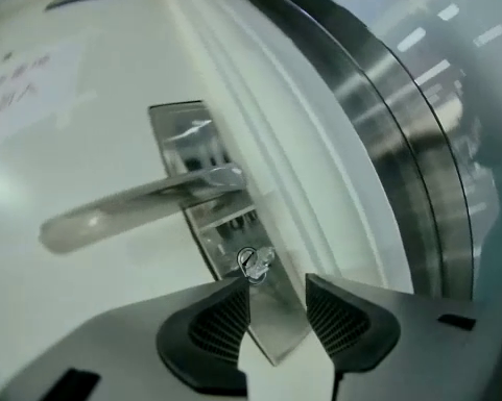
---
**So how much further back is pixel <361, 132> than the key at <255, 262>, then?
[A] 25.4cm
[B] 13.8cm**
[B] 13.8cm

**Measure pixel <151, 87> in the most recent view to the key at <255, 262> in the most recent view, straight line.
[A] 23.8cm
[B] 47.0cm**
[A] 23.8cm

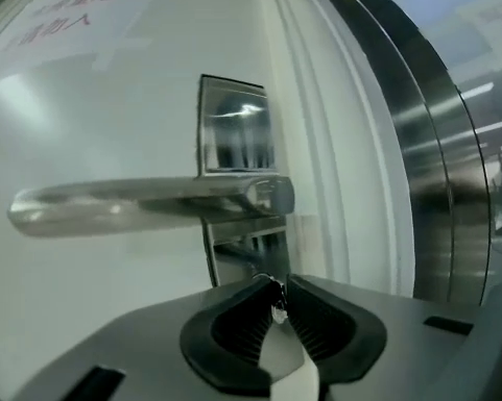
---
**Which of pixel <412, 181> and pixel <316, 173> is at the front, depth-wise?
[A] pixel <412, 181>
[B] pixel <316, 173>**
[B] pixel <316, 173>

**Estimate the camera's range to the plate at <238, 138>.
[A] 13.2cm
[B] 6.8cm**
[A] 13.2cm

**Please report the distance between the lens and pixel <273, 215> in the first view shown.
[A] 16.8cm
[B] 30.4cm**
[A] 16.8cm

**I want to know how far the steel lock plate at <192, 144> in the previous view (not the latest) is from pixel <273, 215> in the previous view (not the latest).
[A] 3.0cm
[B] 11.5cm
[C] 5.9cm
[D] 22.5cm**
[B] 11.5cm

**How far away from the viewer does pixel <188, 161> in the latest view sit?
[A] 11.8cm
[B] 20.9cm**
[A] 11.8cm

